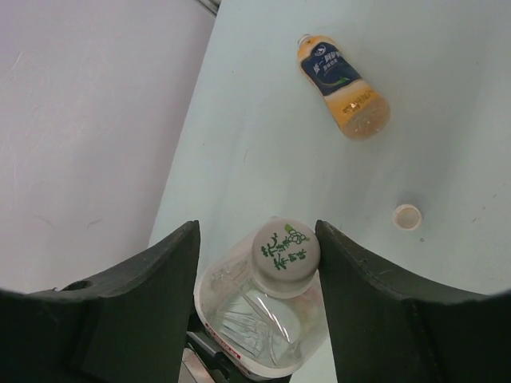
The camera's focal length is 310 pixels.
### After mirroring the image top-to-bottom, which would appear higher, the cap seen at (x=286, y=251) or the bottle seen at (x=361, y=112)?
the cap

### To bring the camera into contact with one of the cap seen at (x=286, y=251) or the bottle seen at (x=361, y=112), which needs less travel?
the cap

